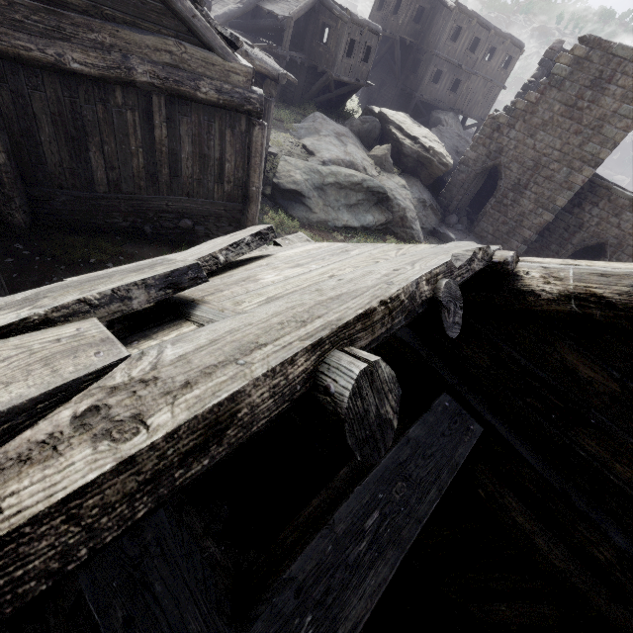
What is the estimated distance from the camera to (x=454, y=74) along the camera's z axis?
26375mm

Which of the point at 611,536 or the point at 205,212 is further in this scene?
the point at 205,212

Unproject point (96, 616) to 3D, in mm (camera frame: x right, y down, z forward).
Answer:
(-841, 1148, 1210)

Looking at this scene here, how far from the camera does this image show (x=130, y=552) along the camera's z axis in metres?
1.38

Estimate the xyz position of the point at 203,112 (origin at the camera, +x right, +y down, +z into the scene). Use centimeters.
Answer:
(-237, -427, 662)

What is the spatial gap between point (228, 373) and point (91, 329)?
661 mm

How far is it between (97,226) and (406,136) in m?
18.7

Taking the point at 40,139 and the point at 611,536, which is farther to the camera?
the point at 40,139

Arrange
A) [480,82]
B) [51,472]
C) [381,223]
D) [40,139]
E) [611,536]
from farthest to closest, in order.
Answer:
[480,82], [381,223], [40,139], [611,536], [51,472]

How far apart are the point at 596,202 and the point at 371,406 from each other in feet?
73.6

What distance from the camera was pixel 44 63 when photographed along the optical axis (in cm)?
521

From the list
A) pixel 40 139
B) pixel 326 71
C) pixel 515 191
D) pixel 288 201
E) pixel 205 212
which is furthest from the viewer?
pixel 326 71

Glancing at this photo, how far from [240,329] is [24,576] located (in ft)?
2.20

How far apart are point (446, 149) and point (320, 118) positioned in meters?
9.54

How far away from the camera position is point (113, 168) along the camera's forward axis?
661cm

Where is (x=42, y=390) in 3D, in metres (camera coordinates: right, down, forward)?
(-0.71, 0.19, 0.82)

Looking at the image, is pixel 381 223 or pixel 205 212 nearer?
pixel 205 212

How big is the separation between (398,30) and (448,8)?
3.65 m

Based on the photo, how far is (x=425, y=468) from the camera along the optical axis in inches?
80.0

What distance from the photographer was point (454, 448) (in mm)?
2211

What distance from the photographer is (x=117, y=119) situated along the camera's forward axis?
606 centimetres

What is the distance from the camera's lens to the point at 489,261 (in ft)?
6.68

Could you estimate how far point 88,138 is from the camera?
19.9 ft
